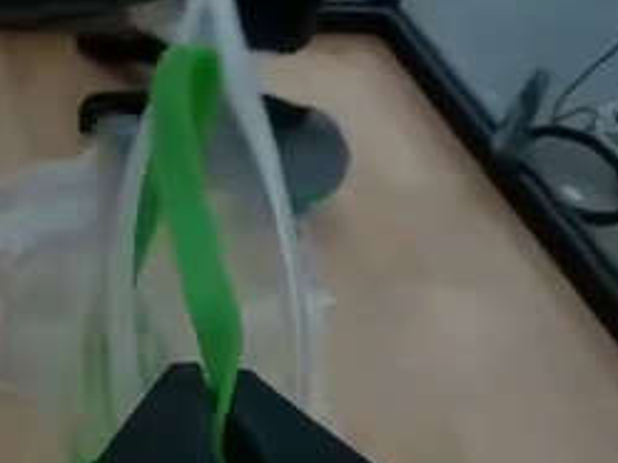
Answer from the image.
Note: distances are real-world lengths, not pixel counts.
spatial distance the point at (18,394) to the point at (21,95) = 21.9 cm
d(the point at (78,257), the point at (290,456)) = 34.5 cm
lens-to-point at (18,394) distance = 33.6 cm
